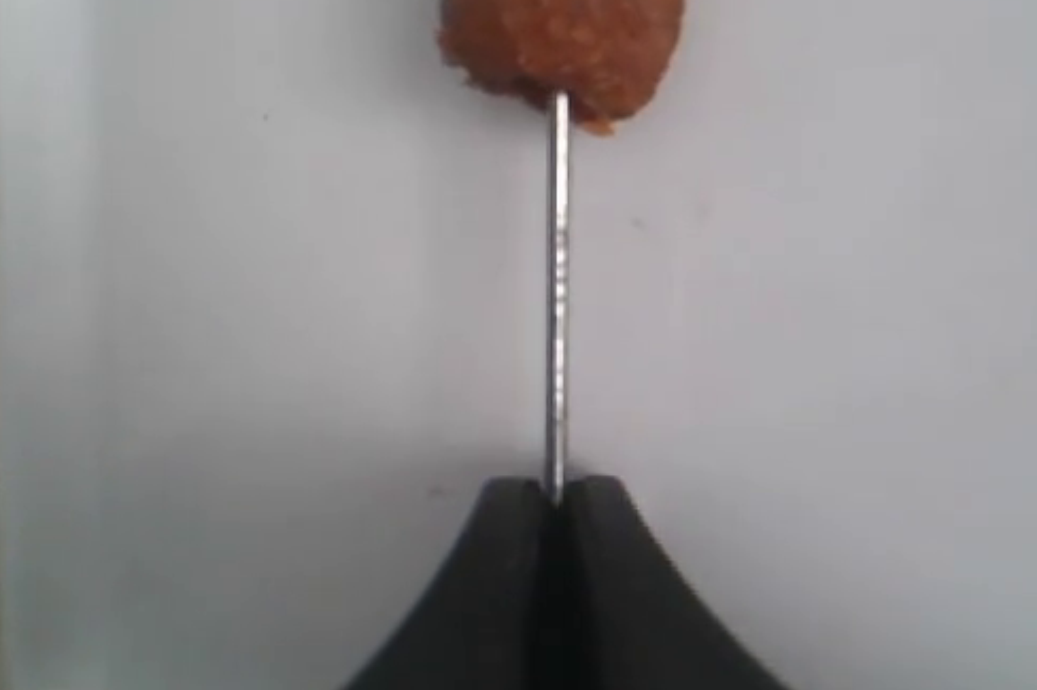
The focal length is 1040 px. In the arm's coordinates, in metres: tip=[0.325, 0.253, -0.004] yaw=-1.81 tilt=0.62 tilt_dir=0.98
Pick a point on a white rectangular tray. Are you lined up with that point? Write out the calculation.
White rectangular tray: at (897, 328)
Where the gripper would land if it went straight down: (596, 531)
Offset right in the image ≈ 0.034 m
Offset up in the image ≈ 0.029 m
Image right, in the arm's axes = (cos(yaw), sin(yaw)) = (cos(-1.81), sin(-1.81)) = (-0.237, -0.972)
Image up, in the arm's axes = (-sin(yaw), cos(yaw)) = (0.972, -0.237)
Move = offset right × image right + offset up × image up = 0.034 × (-0.237, -0.972) + 0.029 × (0.972, -0.237) = (0.020, -0.040) m
Target = tip + move = (0.325, 0.253) + (0.020, -0.040) = (0.345, 0.213) m
Distance to move = √(0.020² + (-0.040)²) = 0.045 m
Lined up (within 0.02 m)? 0.045 ≥ 0.02, so no
